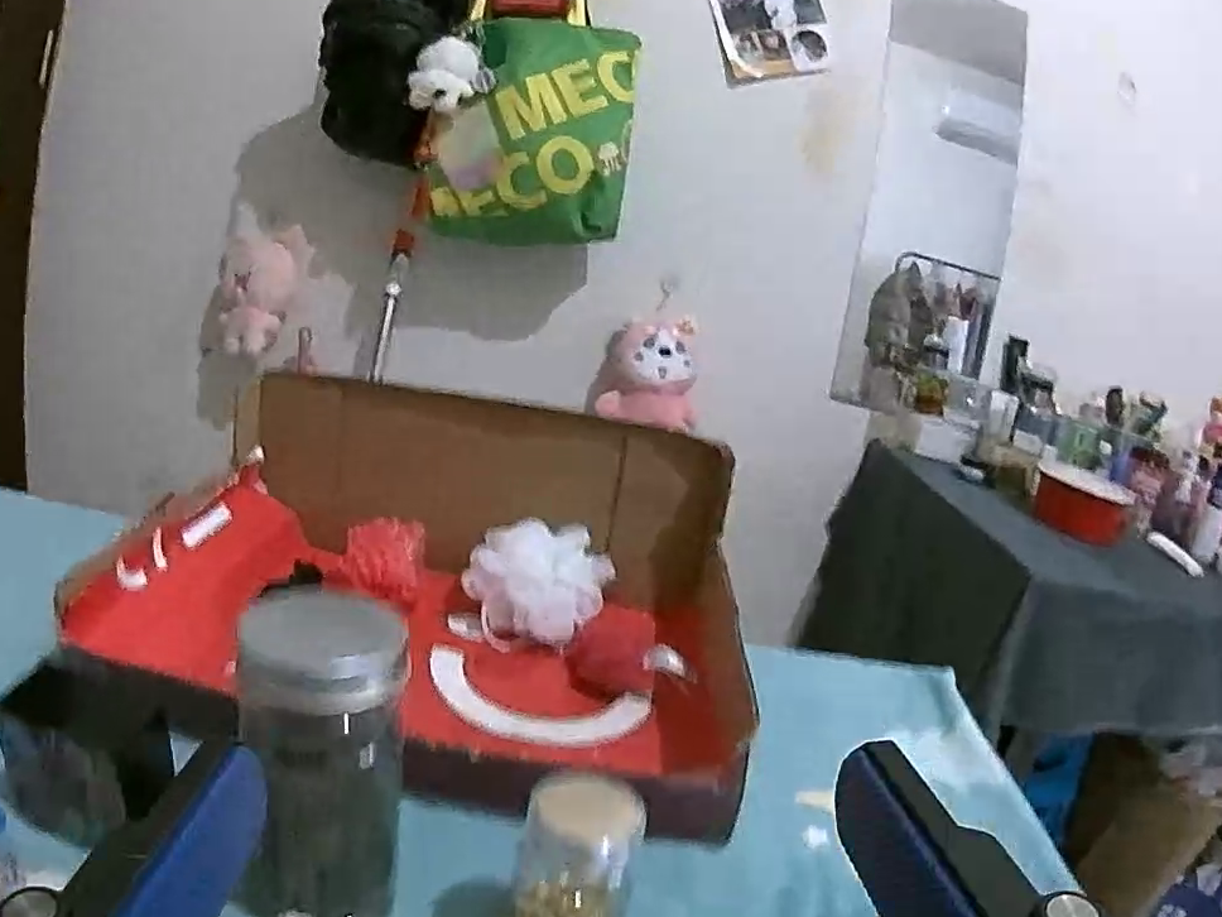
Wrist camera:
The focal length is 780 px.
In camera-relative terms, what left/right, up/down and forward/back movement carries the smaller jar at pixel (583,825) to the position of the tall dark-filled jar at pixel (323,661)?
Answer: 7.8 centimeters left; 5.7 centimeters up; 2.0 centimeters back.
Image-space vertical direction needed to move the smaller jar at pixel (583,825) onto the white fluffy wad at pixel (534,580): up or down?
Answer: Up.
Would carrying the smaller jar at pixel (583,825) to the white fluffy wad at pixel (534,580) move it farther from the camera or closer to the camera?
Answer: Farther.
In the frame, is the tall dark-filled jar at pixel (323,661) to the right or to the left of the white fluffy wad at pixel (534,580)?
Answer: Left.
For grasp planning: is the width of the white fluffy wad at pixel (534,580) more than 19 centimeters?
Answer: No.
